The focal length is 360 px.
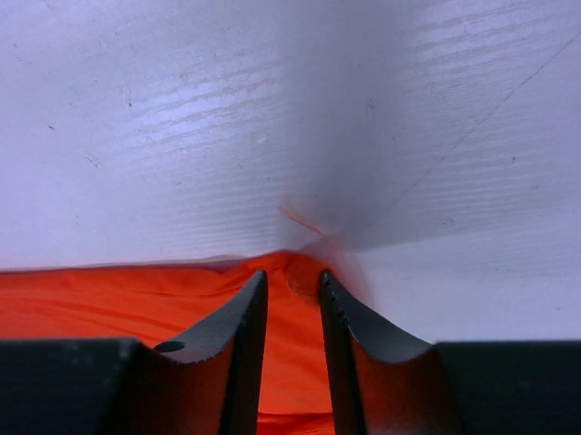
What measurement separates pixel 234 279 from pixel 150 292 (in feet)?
0.170

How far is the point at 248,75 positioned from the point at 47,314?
0.218 m

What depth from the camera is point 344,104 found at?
106mm

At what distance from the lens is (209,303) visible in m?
0.189

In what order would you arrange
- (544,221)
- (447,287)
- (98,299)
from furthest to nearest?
(98,299) → (447,287) → (544,221)

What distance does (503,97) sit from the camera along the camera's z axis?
3.83 inches

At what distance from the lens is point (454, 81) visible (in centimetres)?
9.6

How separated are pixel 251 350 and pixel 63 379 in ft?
0.211

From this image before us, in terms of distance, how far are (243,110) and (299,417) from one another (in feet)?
0.941

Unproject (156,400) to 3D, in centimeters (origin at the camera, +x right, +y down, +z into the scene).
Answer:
(-1.5, 2.0, 3.9)

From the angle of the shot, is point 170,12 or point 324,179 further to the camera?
point 324,179

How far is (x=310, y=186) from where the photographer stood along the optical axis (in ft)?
0.426

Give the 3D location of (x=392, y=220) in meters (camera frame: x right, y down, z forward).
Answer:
(0.038, 0.001, 0.135)

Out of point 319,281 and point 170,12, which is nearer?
point 170,12

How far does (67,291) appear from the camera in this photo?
20.3 cm

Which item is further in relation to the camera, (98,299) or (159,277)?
(98,299)

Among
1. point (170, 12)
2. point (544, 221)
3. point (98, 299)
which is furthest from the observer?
point (98, 299)

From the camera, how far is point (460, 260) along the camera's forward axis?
0.145 metres

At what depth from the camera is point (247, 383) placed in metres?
0.081

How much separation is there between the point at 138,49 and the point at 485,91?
0.319 feet

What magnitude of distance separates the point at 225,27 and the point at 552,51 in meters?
0.083

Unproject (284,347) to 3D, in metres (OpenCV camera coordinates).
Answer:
(-0.004, 0.079, 0.219)

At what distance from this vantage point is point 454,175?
11.7cm
